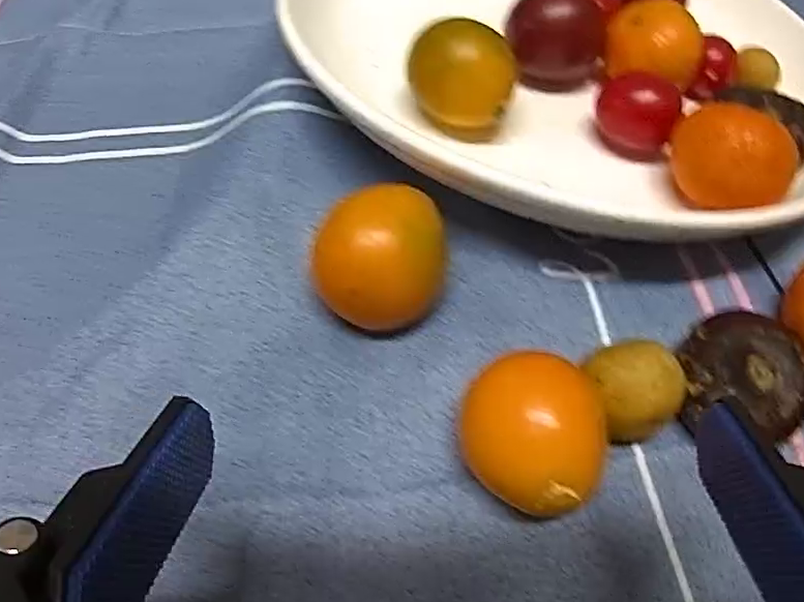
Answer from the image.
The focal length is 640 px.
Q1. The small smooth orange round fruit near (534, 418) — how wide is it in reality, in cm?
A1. 3.3 cm

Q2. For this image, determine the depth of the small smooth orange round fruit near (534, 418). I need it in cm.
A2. 13.1 cm

